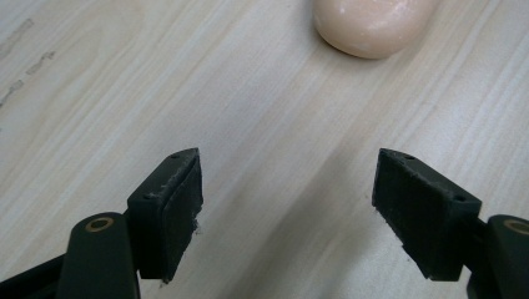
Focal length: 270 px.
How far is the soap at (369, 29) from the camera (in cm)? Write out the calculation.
Actual size ≈ 4.9 cm
Edges: (316, 29), (422, 29)
Apparent size = 422 − 316 = 106 px
Distance = focal length × actual size / apparent size = 270 × 4.9 / 106 = 12.5 cm
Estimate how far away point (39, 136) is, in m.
0.14
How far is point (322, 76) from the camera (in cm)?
14.1
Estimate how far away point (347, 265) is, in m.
0.12
